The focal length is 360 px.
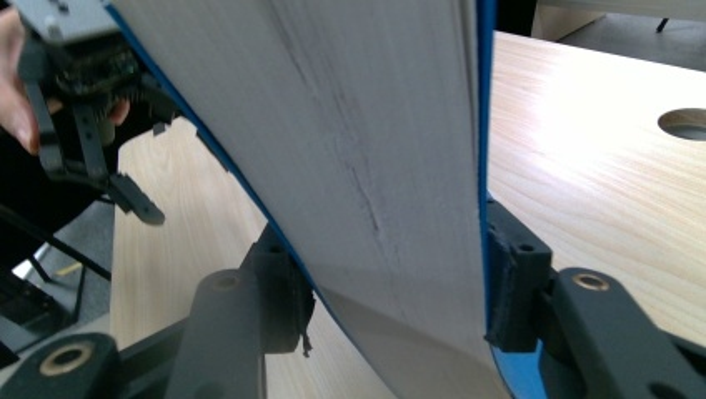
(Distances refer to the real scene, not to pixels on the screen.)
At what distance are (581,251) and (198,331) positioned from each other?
26.5 cm

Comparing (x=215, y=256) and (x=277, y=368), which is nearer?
(x=277, y=368)

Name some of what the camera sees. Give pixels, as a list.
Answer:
- pages [375,167]

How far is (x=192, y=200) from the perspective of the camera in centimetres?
42.5

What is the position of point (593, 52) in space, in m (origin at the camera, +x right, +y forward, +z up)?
(0.293, 0.436, 0.179)

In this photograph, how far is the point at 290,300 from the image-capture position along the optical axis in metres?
0.076

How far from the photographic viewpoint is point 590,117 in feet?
1.150

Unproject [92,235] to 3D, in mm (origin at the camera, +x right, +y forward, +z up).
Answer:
(-1217, 1682, -170)

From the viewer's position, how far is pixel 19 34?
20.9 centimetres

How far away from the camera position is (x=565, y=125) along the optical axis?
1.152 ft

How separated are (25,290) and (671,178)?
1.761 metres

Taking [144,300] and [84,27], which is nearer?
[84,27]

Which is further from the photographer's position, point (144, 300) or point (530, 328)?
point (144, 300)

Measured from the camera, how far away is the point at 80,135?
0.217 metres

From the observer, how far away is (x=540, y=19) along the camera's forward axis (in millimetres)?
1618

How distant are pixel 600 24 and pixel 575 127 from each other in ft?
6.493

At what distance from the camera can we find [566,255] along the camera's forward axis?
24.9 centimetres

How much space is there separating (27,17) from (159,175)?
1.088 feet
